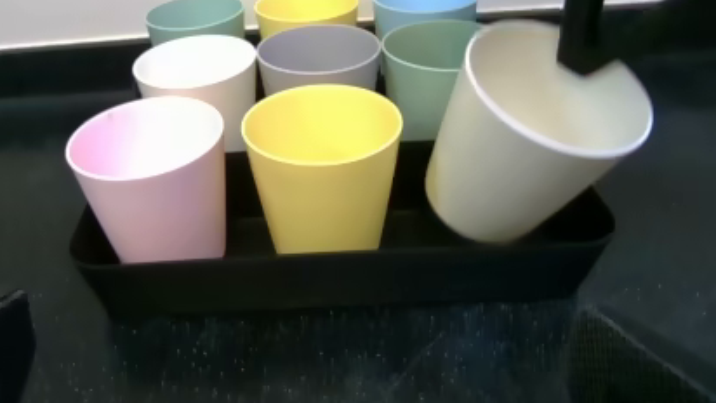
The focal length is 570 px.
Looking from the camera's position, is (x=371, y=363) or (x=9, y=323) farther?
(x=371, y=363)

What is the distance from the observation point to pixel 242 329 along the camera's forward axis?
28.3 cm

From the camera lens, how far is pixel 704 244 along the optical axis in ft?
1.100

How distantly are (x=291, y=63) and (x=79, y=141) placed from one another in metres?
0.157

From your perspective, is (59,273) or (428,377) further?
(59,273)

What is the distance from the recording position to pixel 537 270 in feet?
0.932

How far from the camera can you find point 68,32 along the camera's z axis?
17.55 inches

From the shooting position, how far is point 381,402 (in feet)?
0.832

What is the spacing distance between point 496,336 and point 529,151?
0.314ft

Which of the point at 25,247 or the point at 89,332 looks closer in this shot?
the point at 89,332

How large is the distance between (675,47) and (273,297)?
43.0cm

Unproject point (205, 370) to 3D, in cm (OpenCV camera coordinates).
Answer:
(-7.2, 7.9, 26.2)

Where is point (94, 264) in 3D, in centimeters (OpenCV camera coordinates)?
(-12.5, 3.1, 25.5)

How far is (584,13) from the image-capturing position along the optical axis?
0.744 ft

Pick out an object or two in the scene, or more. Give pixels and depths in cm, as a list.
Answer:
- tray (334, 271): 27.2 cm
- cream cup (534, 139): 23.1 cm
- yellow cup (322, 171): 24.6 cm

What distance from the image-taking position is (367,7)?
18.09 inches

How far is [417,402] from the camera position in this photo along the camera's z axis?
10.03 inches

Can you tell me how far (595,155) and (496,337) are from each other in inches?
3.93
